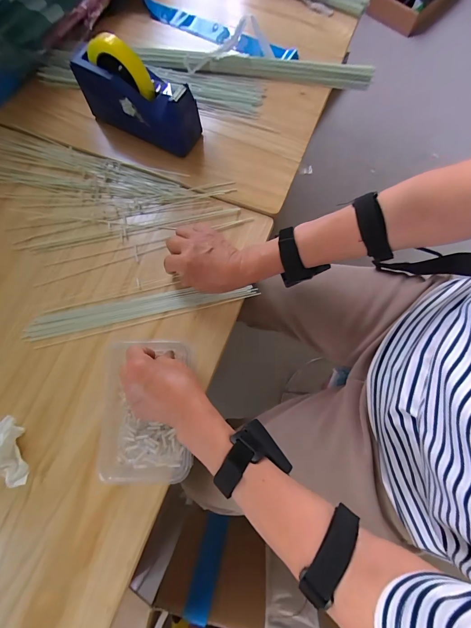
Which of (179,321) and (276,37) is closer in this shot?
(179,321)

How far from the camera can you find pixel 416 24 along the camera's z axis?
118.5cm

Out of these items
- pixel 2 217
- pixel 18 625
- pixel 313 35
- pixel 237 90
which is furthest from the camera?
pixel 313 35

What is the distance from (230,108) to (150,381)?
1.721 feet

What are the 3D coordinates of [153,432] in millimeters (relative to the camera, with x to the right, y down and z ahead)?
(-113, 163, 414)

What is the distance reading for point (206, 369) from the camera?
448 millimetres

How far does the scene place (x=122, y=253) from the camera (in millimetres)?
501

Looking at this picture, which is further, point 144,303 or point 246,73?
point 246,73

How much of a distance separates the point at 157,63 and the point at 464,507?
0.786 metres

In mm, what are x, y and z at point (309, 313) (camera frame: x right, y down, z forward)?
(125, -1, 507)

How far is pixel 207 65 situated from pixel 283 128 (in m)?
0.201

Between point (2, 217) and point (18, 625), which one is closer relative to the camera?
point (18, 625)

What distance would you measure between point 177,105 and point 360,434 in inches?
21.51

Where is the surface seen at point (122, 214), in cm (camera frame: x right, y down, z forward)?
(-19.6, -17.2, 51.9)

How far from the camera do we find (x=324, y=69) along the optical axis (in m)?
0.568

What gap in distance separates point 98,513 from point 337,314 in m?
0.453

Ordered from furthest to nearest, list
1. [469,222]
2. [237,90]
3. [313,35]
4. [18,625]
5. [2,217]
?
[313,35]
[237,90]
[2,217]
[18,625]
[469,222]

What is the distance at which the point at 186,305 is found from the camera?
0.480m

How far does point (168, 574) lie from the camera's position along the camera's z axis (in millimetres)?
555

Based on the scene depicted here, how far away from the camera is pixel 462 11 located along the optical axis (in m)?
1.270

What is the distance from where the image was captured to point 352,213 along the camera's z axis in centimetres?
33.8

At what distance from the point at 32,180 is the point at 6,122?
15.4cm

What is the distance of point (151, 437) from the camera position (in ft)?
1.354
